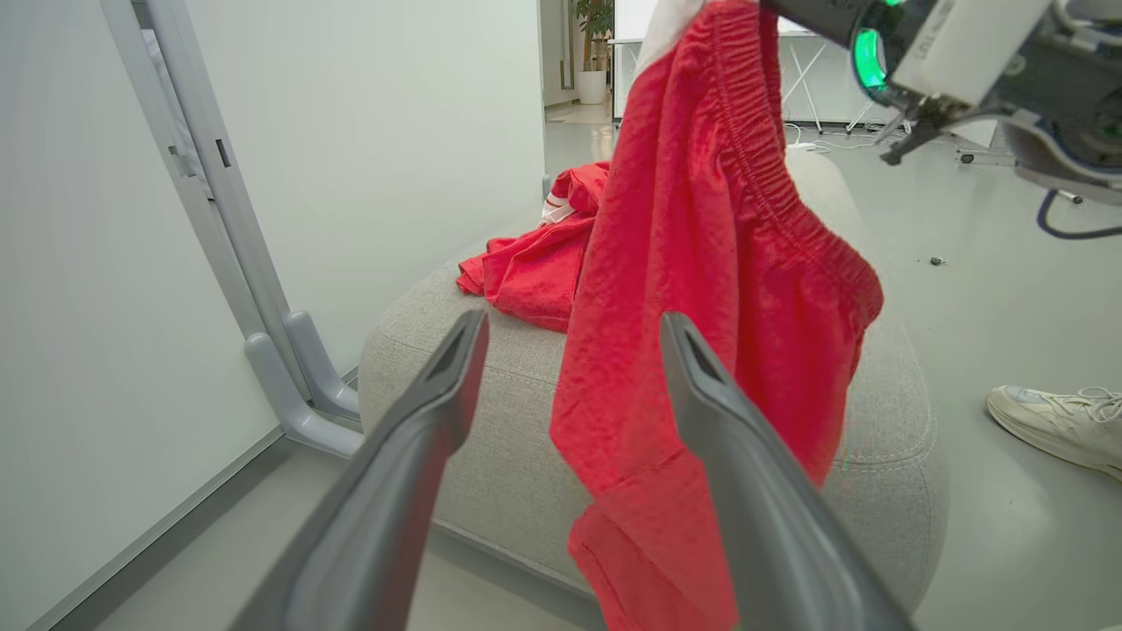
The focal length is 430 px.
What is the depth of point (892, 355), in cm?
34.5
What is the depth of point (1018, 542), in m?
0.527
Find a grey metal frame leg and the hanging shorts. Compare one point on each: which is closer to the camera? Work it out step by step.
Grey metal frame leg: at (290, 369), depth ~ 66.4 cm
Hanging shorts: at (702, 289), depth ~ 18.5 cm
Compare the depths: 18.5 < 66.4
Closer to the camera: hanging shorts
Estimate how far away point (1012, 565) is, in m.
0.503
